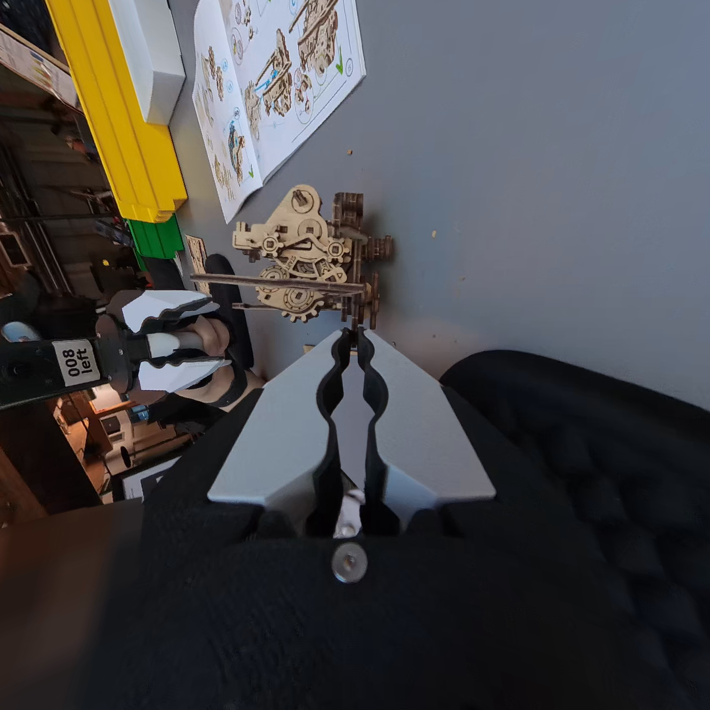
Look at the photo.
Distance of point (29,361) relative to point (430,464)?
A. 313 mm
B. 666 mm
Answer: A. 313 mm
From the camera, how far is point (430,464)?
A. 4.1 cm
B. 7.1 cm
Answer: B. 7.1 cm
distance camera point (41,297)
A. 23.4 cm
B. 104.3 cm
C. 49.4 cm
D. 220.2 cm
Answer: B. 104.3 cm
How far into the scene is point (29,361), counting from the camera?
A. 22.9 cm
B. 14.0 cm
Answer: A. 22.9 cm
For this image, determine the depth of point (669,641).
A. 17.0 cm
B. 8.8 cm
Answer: B. 8.8 cm
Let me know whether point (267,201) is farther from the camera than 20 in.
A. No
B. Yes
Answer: A. No
